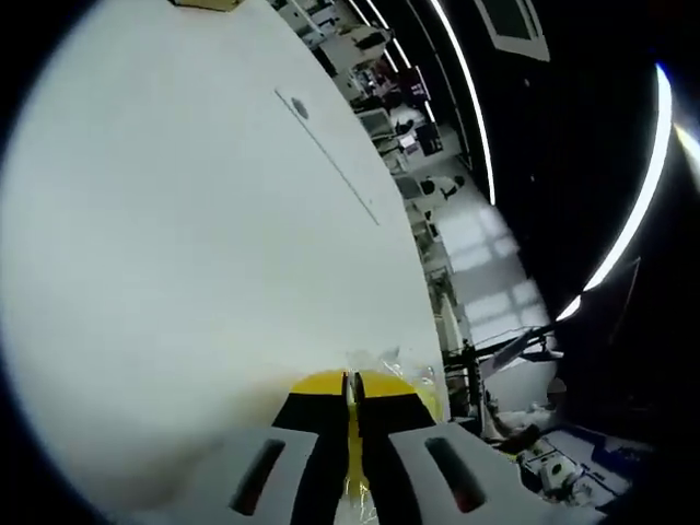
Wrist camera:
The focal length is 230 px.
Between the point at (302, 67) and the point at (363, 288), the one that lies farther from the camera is the point at (302, 67).
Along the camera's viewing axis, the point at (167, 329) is 70mm out.
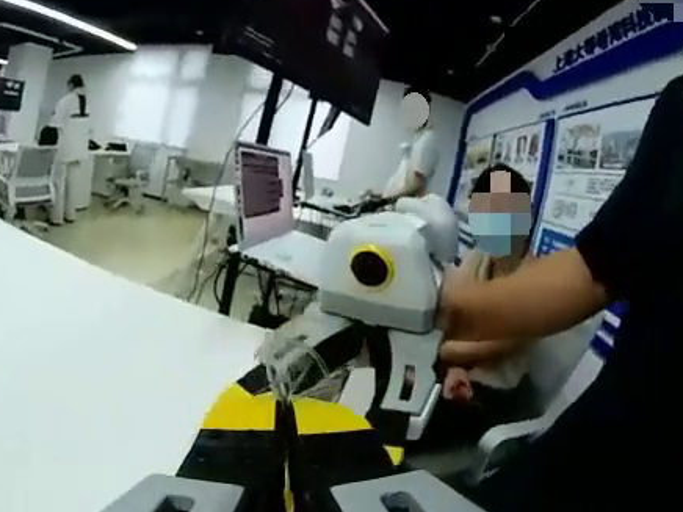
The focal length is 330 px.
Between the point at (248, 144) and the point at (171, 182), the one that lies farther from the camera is the point at (171, 182).
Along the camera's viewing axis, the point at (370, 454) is 69mm out.
